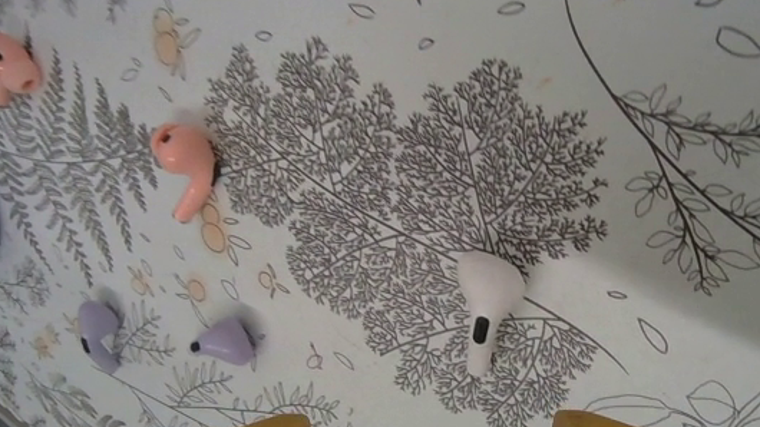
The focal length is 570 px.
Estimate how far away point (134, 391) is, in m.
0.23
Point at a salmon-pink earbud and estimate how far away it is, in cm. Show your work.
Location: (179, 146)
Endpoints: (173, 123), (201, 206)
Size in pixels = sqrt((201 - 173)^2 + (206 - 123)^2) = 88 px
True size: about 2.7 cm
Distance = focal length * true size / size in pixels = 570 * 2.7 / 88 = 17.5 cm
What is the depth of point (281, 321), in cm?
17.7
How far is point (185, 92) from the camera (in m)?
0.17
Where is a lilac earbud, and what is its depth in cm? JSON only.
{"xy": [98, 318], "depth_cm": 21.9}
